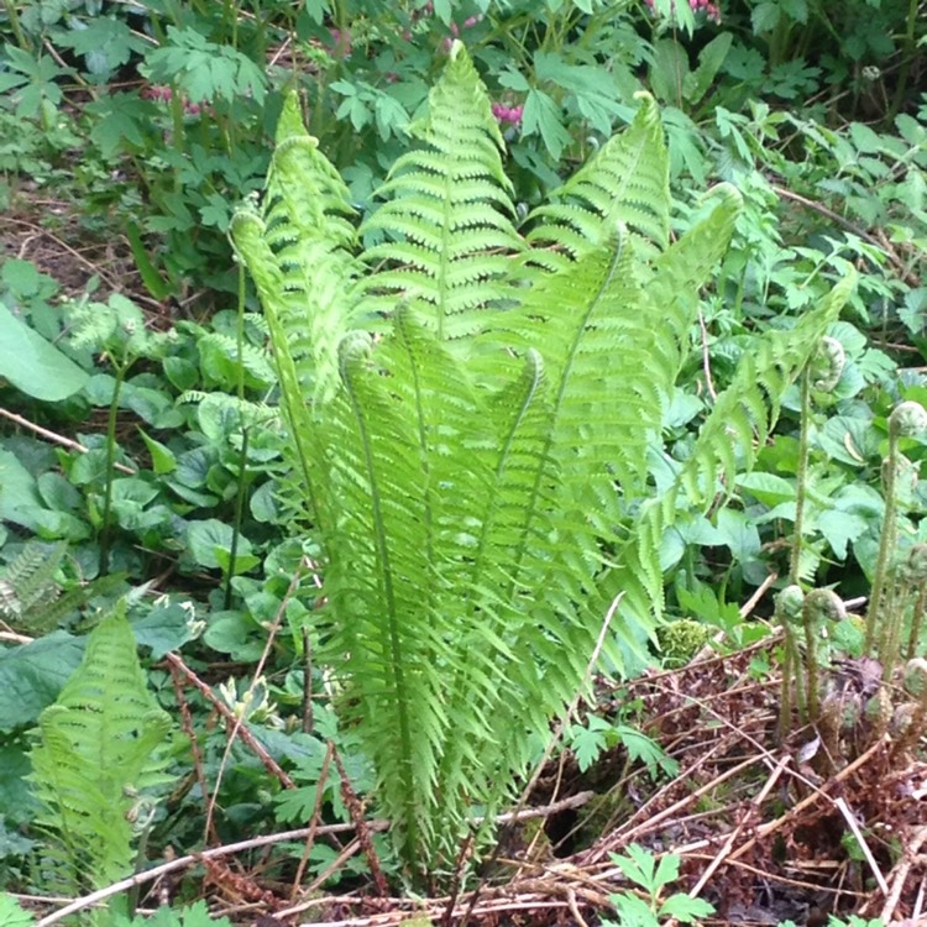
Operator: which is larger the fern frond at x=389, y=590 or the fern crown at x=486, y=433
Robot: The fern crown is bigger in reality.
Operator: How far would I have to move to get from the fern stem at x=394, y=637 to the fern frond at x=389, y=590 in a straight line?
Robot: About 0.05 metres.
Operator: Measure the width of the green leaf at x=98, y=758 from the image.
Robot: Just about 0.11 metres.
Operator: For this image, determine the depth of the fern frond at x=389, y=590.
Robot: About 1.43 metres.
